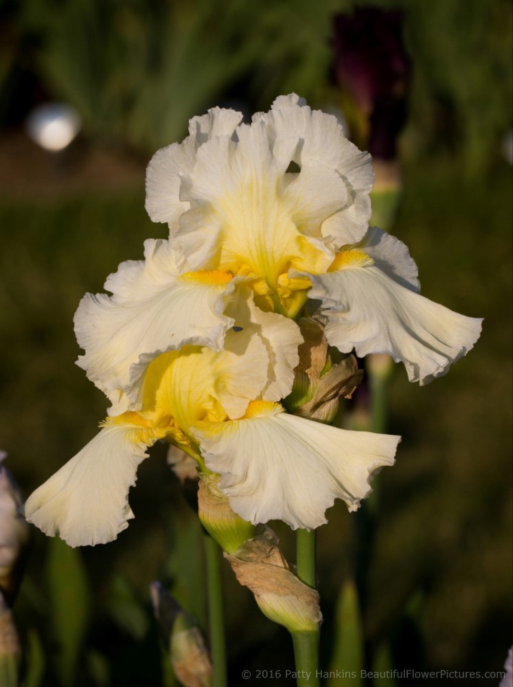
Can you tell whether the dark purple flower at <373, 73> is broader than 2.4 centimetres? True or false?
true
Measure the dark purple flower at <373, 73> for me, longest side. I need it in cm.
9.5 centimetres
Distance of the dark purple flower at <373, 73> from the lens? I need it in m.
0.830 metres
